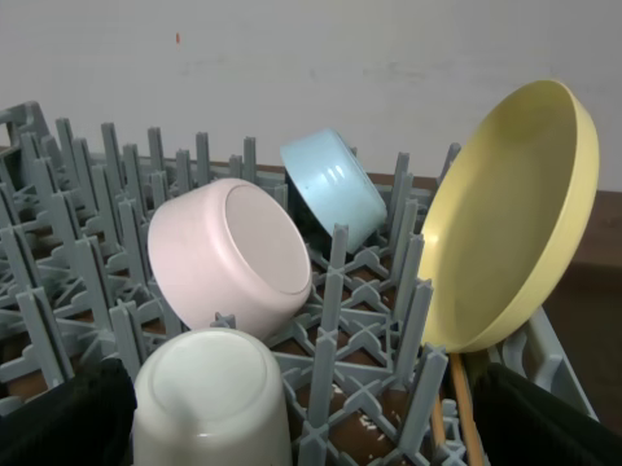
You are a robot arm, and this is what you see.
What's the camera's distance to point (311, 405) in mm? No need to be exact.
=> 227
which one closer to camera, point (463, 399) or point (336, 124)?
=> point (463, 399)
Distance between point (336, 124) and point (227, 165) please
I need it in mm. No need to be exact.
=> 167
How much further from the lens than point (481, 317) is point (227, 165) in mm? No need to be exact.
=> 356
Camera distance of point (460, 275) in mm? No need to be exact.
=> 311
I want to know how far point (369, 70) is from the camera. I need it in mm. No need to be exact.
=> 551
